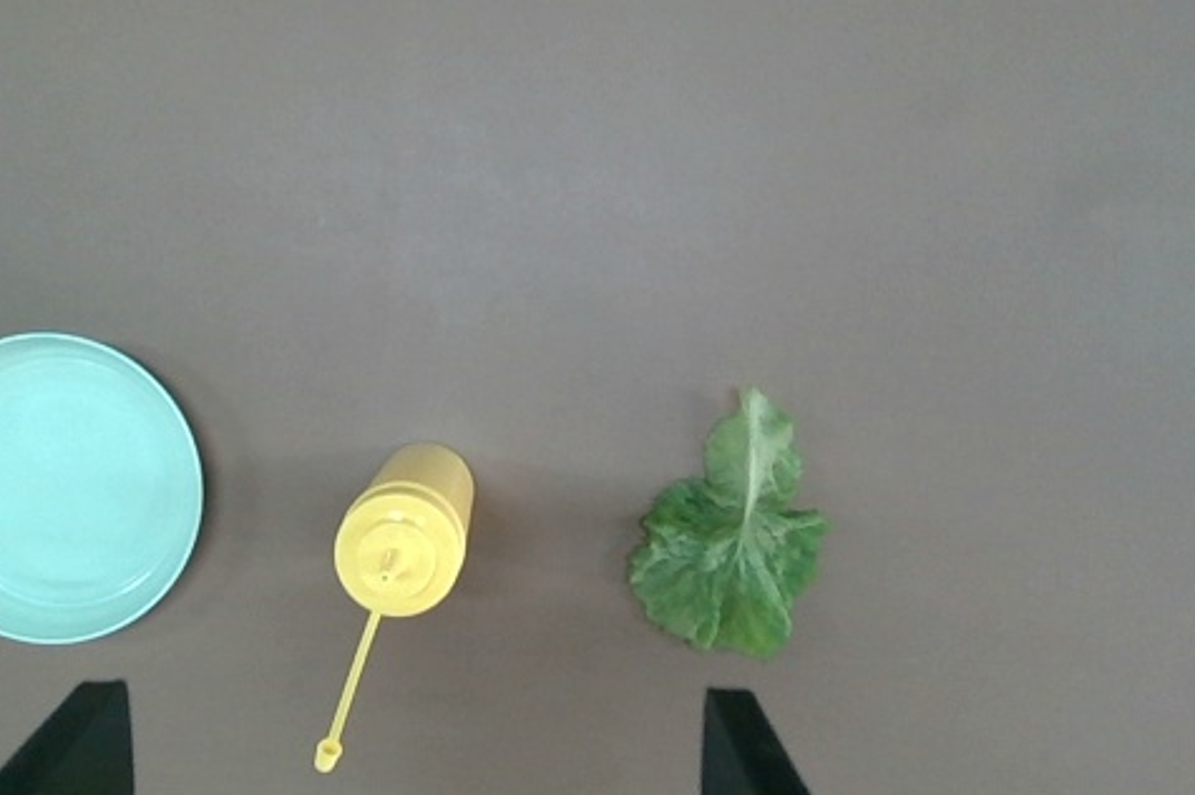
Estimate the physical length of the lettuce leaf located at 723,562 from the picture. Report lengths in centimeters.

15.6 cm

I need the width of the lettuce leaf located at 723,562. Report lengths in centimeters.

10.5 cm

Pick the nearer of the yellow squeeze bottle located at 403,532 and the mint-green plate located at 46,466.

The yellow squeeze bottle

Distance, the mint-green plate located at 46,466 to the yellow squeeze bottle located at 403,532, in centimeters?

30.1 cm

